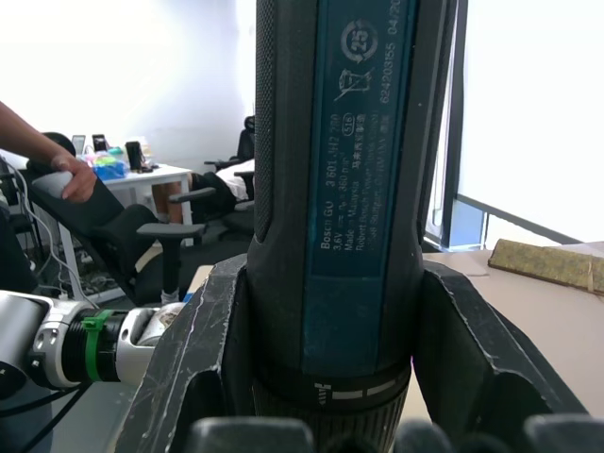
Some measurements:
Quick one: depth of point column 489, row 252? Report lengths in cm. 68.5
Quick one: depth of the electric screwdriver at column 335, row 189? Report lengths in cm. 6.3
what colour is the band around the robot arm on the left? green
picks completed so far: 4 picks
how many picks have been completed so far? 4 picks have been completed so far.
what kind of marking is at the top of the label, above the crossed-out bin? a 25 inside a circle
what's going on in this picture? a gripper is holding a dark bosch tool up close in an office-like room, with chairs, a desk and part of a robot arm behind it.
